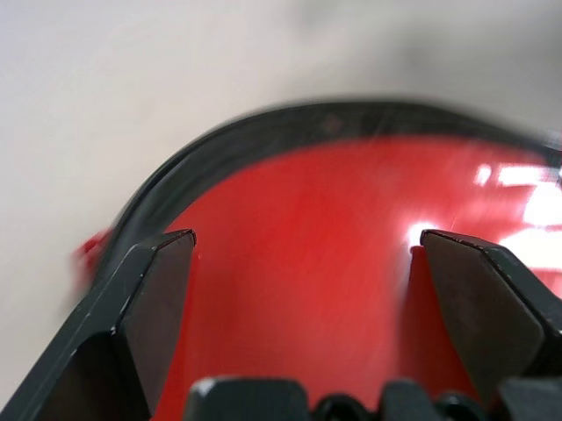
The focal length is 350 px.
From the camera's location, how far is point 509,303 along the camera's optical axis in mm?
65

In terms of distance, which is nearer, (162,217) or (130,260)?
(130,260)

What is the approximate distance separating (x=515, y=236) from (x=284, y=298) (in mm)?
76

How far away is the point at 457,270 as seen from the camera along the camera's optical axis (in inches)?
3.33

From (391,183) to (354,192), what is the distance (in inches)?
0.53

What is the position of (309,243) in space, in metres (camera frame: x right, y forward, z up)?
(0.009, 0.109, -0.010)

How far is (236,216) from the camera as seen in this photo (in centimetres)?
11.5

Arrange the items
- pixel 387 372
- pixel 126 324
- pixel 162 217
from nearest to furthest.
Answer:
pixel 126 324
pixel 387 372
pixel 162 217

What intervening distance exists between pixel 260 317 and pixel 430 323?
4.7 cm

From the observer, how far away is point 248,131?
142mm

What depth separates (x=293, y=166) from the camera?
0.126 meters

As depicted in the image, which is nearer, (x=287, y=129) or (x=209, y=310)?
(x=209, y=310)

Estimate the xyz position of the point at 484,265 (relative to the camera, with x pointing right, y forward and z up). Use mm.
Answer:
(43, 73, -11)

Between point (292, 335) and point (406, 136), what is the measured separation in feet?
0.281

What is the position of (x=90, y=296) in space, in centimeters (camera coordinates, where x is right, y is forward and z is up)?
(-3.6, 6.5, -1.6)

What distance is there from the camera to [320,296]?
0.100 metres

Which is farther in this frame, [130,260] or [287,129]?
[287,129]

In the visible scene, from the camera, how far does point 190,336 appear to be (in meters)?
0.090

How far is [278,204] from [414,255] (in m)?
0.046

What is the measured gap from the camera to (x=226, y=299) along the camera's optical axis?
0.320 feet

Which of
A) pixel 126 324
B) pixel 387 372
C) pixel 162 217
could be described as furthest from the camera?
pixel 162 217

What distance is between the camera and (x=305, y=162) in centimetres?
12.6

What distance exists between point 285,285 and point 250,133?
0.222ft
